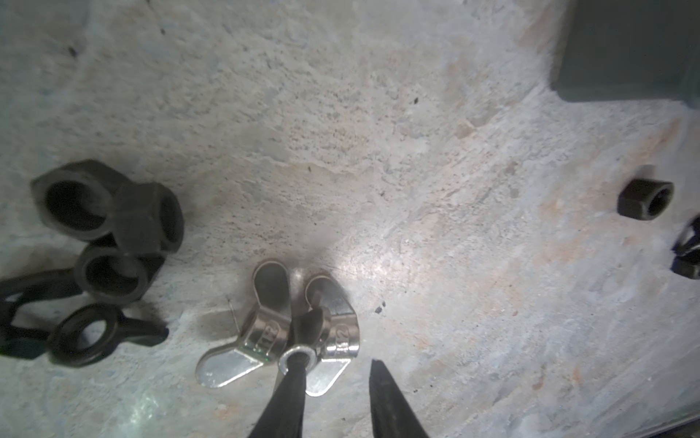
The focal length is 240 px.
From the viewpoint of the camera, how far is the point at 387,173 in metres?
0.11

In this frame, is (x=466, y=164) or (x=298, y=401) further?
(x=466, y=164)

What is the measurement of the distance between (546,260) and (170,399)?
22.2 cm

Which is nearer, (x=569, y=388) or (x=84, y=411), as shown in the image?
(x=84, y=411)

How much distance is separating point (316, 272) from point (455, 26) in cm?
10.7

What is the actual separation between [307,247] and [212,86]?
64 millimetres

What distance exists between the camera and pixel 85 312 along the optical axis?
9.0 cm

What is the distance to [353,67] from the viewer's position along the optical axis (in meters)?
0.09

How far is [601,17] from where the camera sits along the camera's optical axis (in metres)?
0.09

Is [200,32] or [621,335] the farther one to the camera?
[621,335]

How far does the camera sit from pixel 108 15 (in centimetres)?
6.9

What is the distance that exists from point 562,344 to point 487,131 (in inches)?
7.23

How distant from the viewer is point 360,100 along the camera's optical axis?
9.3cm

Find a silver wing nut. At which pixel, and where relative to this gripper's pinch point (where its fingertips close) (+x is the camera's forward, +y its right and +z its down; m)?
(343, 338), offset (0.015, 0.003, -0.007)

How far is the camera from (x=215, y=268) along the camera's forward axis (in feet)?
0.33

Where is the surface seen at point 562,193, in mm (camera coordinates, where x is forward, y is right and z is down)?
(135, 124, -20)

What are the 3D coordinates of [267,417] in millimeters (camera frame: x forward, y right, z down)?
(65, -19, 46)

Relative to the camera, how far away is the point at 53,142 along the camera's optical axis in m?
0.07
